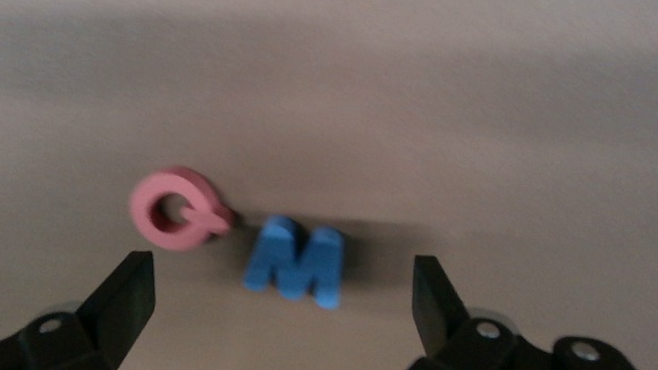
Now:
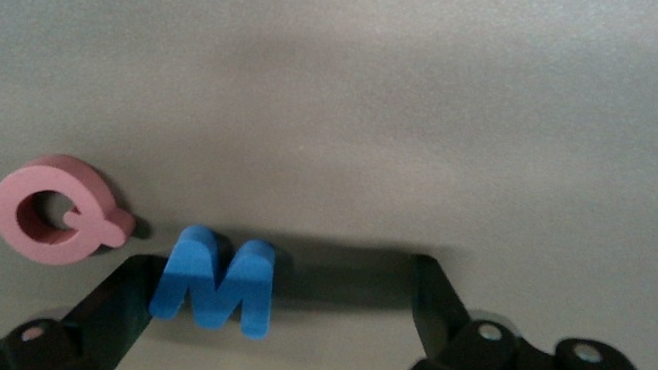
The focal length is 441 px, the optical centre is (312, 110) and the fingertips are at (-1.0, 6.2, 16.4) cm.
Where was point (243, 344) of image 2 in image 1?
[319, 313]
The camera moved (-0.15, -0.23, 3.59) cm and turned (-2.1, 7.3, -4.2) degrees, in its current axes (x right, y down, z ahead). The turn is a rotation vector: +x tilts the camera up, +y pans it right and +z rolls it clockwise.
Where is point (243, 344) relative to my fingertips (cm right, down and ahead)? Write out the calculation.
Match in image 1: (319, 313)
Lens distortion: small
Corrected for the turn = (319, 313) rotated by (2.1, -7.3, 4.2) degrees = (249, 293)
Disparity in y = 293 - 344 = -51 px
Pixels from centre = 293 - 110 = 183 px
Depth = (focal length * move down - pixels from centre * move ahead) / disparity = (441 * (-0.23) - 183 * 3.59) / (-51) = (-101.43 - 656.97) / (-51) = -758.4 / (-51) = 14.9 cm
Right of the camera = (x - centre x) * depth / focal length = (243 - 312) * 14.9 / 441 = -2.3 cm
Down from the camera = (y - centre y) * depth / focal length = (344 - 110) * 14.9 / 441 = 7.9 cm
From the fingertips = (right, down, depth) - fingertips = (-2.3, 7.9, 14.9) - (-1.0, 6.2, 16.4) = (-1.3, 1.7, -1.5) cm
Is that point where the fingertips would close? maybe
